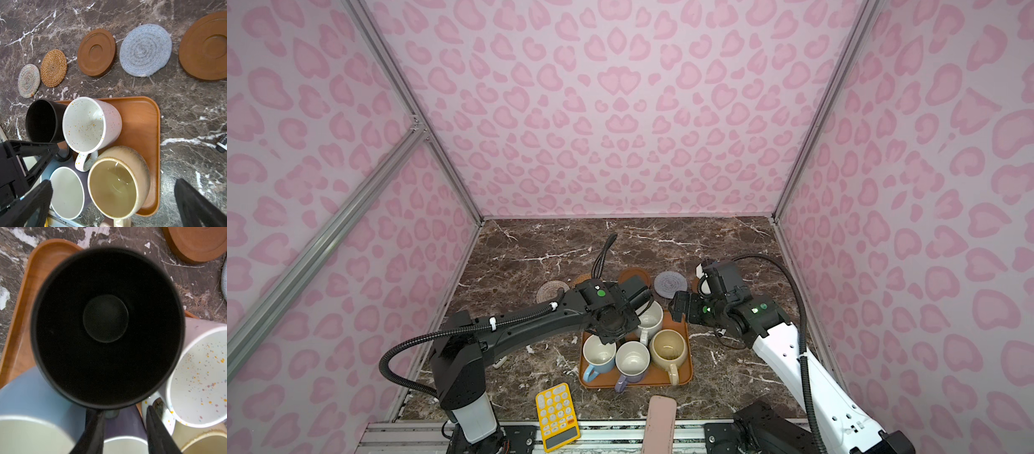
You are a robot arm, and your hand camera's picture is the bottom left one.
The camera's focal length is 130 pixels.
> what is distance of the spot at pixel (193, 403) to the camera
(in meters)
0.129 meters.
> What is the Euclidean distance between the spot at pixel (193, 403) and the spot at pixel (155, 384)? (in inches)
The distance is about 3.1 inches.
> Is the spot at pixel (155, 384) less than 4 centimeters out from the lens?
Nope.
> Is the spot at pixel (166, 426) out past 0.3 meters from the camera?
Nope.
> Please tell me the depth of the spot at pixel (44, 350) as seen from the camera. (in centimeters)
It's 7.7 centimeters away.
